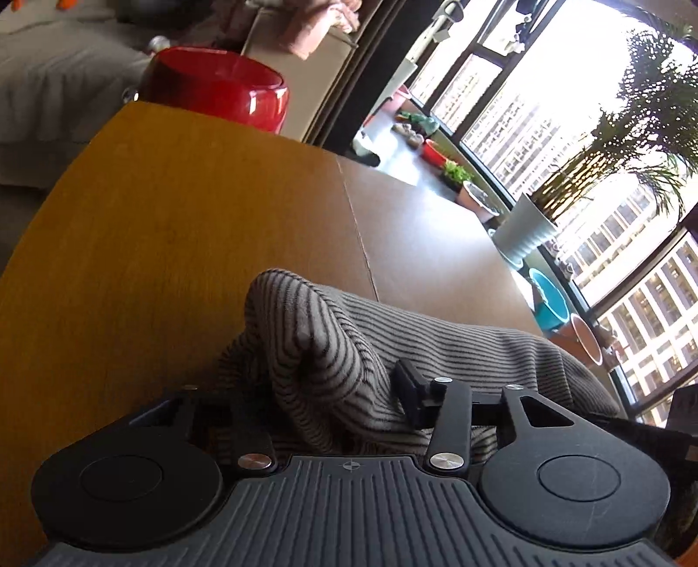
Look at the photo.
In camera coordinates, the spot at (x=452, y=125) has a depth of 286.4 centimetres.
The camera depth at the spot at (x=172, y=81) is 31.1 centimetres.
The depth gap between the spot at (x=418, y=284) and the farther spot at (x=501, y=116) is 205.6 centimetres.
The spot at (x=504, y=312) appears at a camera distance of 35.8 centimetres.
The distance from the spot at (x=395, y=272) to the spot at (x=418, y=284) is 2.7 centimetres.
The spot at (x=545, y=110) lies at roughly 196.1 centimetres from the camera.
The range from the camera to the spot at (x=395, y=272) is 29.3 centimetres.
